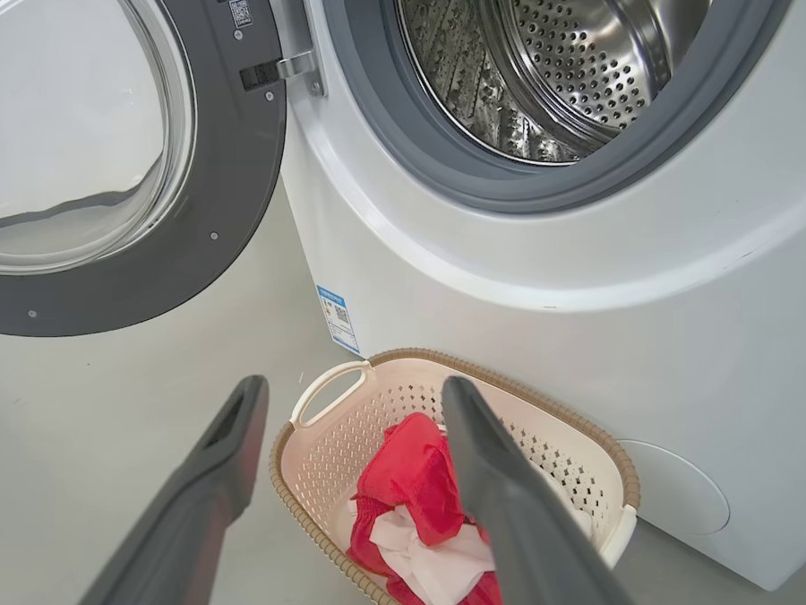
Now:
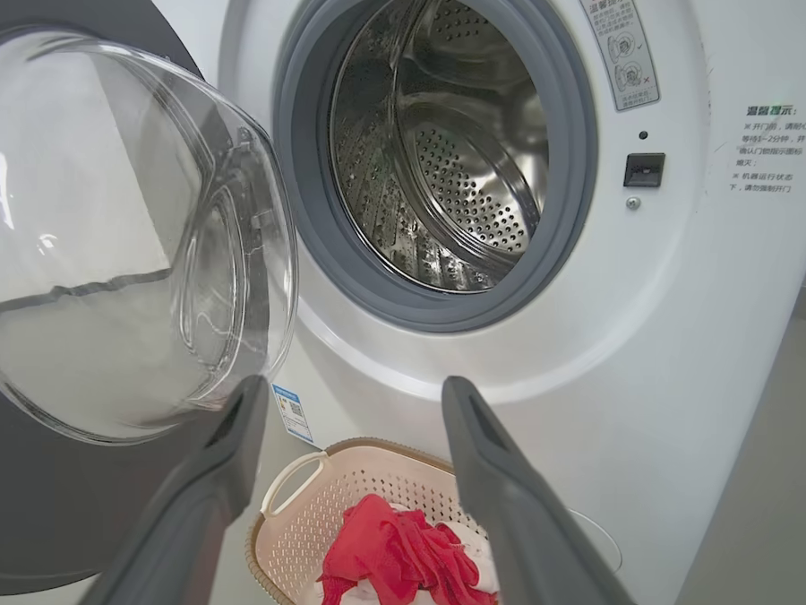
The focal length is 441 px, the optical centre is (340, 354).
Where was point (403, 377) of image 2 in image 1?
[460, 273]
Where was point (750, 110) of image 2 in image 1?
out of view
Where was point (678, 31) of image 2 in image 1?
out of view
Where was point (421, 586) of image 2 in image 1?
[467, 521]
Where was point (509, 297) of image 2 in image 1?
[635, 154]
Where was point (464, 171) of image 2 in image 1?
[572, 19]
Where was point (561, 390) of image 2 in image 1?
[694, 293]
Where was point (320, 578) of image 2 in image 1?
[354, 497]
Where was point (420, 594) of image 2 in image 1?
[465, 529]
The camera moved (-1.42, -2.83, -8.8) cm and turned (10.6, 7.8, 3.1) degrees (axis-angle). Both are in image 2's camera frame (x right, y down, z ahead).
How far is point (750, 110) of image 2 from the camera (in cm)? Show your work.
In image 1: out of view, so can't triangulate
Depth by eye ≈ 22.7 cm
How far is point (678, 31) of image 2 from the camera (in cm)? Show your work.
In image 1: out of view, so can't triangulate
Depth by eye ≈ 24.0 cm
